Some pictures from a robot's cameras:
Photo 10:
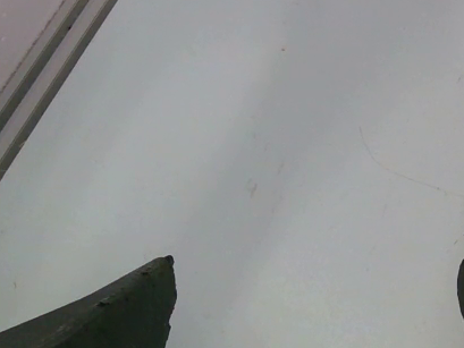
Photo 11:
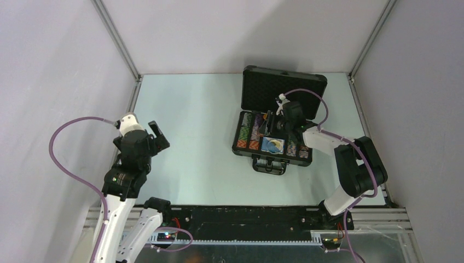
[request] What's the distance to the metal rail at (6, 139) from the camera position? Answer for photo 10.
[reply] 42.9cm.
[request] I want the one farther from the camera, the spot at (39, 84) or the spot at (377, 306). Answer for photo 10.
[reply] The spot at (39, 84).
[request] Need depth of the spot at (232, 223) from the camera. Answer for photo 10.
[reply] 38.4cm.
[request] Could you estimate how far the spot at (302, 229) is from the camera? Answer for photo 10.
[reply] 38.1cm.
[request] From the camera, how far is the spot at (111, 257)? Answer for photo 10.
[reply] 37.8cm.
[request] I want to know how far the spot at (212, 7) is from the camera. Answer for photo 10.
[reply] 44.2cm.
